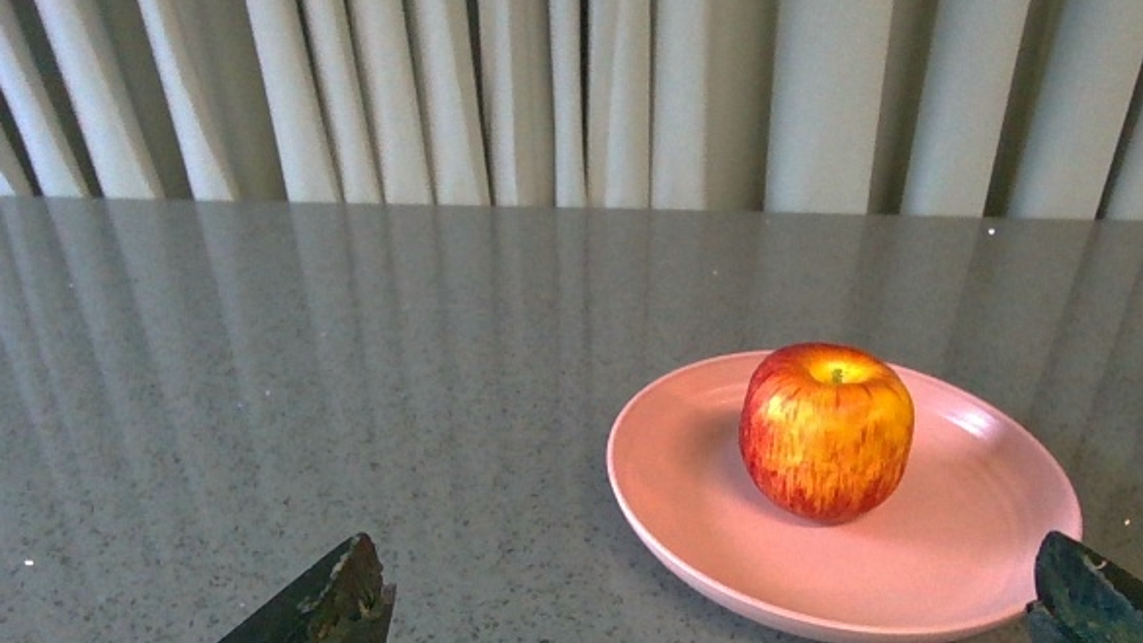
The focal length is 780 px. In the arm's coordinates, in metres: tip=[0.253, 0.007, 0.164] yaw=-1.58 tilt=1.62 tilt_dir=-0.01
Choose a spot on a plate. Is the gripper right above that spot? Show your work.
Plate: pixel (931, 569)
Spot straight below the gripper: below the image
Offset right in the image ≈ 0.120 m
Offset up in the image ≈ 0.161 m
Image right, in the arm's axes = (cos(yaw), sin(yaw)) = (cos(-1.58), sin(-1.58)) = (-0.009, -1.000)
Image up, in the arm's axes = (-sin(yaw), cos(yaw)) = (1.000, -0.009)
Move = offset right · image right + offset up · image up = 0.120 · (-0.009, -1.000) + 0.161 · (1.000, -0.009) = (0.160, -0.121) m
Target = tip + move = (0.253, 0.007) + (0.160, -0.121) = (0.413, -0.114) m
Length of the move = √(0.160² + (-0.121)²) = 0.201 m
Lined up (within 0.02 m)? 0.201 ≥ 0.02, so no
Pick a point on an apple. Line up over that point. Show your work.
Apple: pixel (827, 423)
Spot straight below the gripper: below the image
Offset right in the image ≈ 0.072 m
Offset up in the image ≈ 0.179 m
Image right, in the arm's axes = (cos(yaw), sin(yaw)) = (cos(-1.58), sin(-1.58)) = (-0.009, -1.000)
Image up, in the arm's axes = (-sin(yaw), cos(yaw)) = (1.000, -0.009)
Move = offset right · image right + offset up · image up = 0.072 · (-0.009, -1.000) + 0.179 · (1.000, -0.009) = (0.178, -0.074) m
Target = tip + move = (0.253, 0.007) + (0.178, -0.074) = (0.431, -0.067) m
Length of the move = √(0.178² + (-0.074)²) = 0.193 m
Lined up already (within 0.02 m)? 0.193 ≥ 0.02, so no
